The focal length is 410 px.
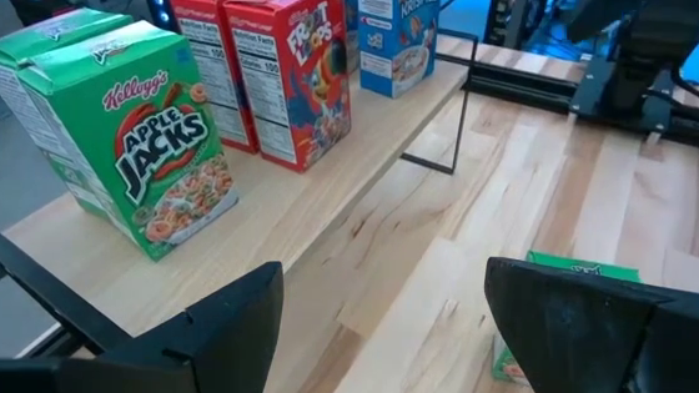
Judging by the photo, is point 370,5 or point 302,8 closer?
point 302,8

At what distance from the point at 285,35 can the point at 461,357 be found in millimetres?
300

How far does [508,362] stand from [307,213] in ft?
0.693

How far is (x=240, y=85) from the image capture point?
0.973ft

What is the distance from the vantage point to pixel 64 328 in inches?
14.42

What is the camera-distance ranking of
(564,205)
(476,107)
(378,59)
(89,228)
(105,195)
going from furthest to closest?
1. (476,107)
2. (564,205)
3. (378,59)
4. (89,228)
5. (105,195)

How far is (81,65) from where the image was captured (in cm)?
18.9

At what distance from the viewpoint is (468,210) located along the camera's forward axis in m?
0.493

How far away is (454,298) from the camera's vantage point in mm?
402

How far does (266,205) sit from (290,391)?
0.168 m

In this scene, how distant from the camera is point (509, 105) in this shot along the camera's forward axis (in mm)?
666

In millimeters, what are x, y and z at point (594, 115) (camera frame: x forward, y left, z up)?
(586, -354, 117)

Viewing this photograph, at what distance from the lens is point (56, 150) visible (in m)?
0.242

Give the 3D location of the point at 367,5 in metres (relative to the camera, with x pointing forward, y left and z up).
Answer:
(0.341, -0.015, 0.159)

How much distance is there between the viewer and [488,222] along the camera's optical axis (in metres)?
0.476

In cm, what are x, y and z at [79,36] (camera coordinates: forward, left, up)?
(21.6, 14.5, 8.6)

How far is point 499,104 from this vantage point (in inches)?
26.30

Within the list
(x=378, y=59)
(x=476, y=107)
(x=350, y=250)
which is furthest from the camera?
(x=476, y=107)

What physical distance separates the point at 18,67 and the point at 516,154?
54.4 centimetres

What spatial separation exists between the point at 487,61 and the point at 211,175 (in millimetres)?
658

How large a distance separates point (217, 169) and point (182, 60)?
0.076 metres

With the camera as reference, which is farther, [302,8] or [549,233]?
[549,233]

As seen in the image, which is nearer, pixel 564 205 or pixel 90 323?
pixel 90 323
